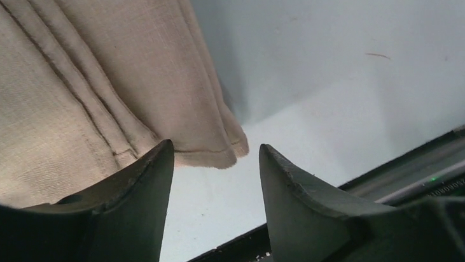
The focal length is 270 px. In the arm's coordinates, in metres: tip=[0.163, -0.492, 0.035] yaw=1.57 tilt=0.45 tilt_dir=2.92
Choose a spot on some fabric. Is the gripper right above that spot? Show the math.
Fabric: pixel (81, 77)
Where the gripper would land: (213, 146)
Offset right in the image ~ -0.066 m
Offset up in the image ~ 0.039 m
Image right, in the arm's axes = (cos(yaw), sin(yaw)) = (cos(1.57), sin(1.57)) = (0.001, 1.000)
Image up, in the arm's axes = (-sin(yaw), cos(yaw)) = (-1.000, 0.001)
Move = offset right * image right + offset up * image up = -0.066 * (0.001, 1.000) + 0.039 * (-1.000, 0.001) = (-0.039, -0.066) m
Target = tip + move = (0.163, -0.492) + (-0.039, -0.066) = (0.124, -0.558) m
Length of the move = sqrt((-0.039)**2 + (-0.066)**2) = 0.077 m
Lined up (within 0.02 m)? 0.077 >= 0.02, so no
